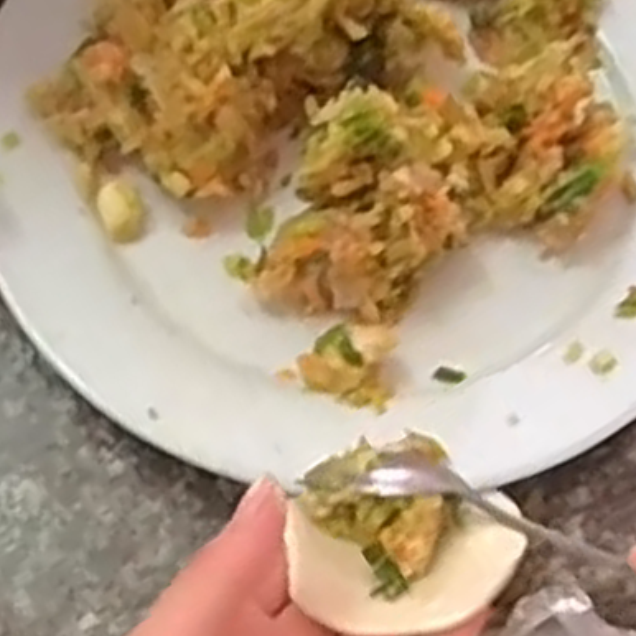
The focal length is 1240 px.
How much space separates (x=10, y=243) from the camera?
388 millimetres

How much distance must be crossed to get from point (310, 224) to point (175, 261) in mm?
51

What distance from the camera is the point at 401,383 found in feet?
1.272

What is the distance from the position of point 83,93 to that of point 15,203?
4.1 cm

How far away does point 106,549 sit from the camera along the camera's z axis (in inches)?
14.57

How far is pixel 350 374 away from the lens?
373 millimetres

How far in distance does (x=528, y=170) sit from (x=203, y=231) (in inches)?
4.11

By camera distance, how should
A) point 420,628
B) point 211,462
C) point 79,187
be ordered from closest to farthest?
point 420,628, point 211,462, point 79,187

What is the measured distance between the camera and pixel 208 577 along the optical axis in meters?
0.282

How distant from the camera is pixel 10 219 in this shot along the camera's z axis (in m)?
0.392

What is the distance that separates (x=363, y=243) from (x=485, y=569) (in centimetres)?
10.4

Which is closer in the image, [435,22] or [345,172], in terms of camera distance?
[345,172]

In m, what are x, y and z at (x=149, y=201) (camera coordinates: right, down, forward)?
(-0.055, -0.037, 0.407)

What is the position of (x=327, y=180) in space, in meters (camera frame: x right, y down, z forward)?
(0.003, -0.040, 0.377)

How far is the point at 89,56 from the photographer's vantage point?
0.394 meters

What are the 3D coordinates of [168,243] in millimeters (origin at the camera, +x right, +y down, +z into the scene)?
(-48, -24, 404)

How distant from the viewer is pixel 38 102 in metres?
0.403

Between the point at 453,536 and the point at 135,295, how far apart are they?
5.03 inches

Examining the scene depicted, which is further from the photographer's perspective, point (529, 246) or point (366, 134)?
point (529, 246)

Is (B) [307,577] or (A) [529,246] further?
(A) [529,246]

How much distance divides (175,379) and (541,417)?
0.110 m

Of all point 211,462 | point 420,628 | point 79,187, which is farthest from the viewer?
point 79,187

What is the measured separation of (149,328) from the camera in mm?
385
